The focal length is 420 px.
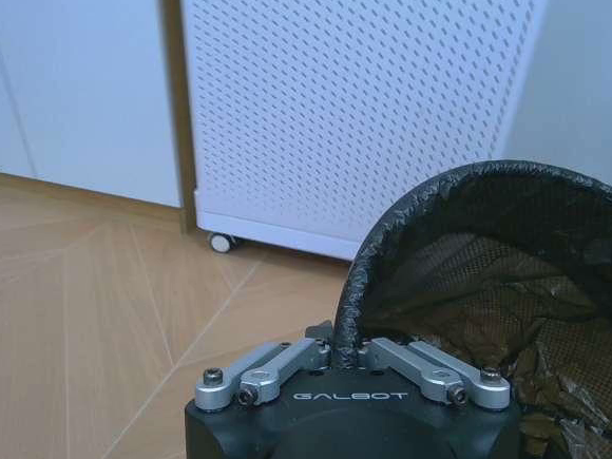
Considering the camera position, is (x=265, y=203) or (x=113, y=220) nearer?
(x=265, y=203)

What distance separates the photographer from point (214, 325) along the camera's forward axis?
2.292 ft

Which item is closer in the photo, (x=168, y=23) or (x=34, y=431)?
(x=34, y=431)

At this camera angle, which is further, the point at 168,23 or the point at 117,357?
the point at 168,23

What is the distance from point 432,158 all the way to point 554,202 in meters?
0.456

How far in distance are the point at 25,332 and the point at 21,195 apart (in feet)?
1.826

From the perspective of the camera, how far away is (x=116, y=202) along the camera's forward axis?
1.012m

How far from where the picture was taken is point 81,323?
687mm

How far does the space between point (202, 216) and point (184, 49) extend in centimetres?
32.0

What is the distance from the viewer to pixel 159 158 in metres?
0.868

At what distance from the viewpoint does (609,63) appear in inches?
37.79

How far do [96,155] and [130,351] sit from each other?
0.486 meters

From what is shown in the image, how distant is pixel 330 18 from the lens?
0.622m

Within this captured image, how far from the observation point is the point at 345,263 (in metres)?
0.900

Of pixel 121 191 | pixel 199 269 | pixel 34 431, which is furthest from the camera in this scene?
pixel 121 191

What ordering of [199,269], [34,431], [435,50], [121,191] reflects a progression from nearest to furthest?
[34,431] < [435,50] < [199,269] < [121,191]

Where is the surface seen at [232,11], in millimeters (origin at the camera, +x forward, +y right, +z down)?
(662, -115, -344)

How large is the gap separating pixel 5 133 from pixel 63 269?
403mm

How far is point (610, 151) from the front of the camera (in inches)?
40.89

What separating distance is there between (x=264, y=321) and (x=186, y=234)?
33.6 cm

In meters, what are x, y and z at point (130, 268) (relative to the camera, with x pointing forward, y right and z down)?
(0.826, -0.347, 0.078)

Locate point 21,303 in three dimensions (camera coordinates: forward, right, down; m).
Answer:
(0.725, -0.494, 0.129)

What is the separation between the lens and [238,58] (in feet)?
2.278
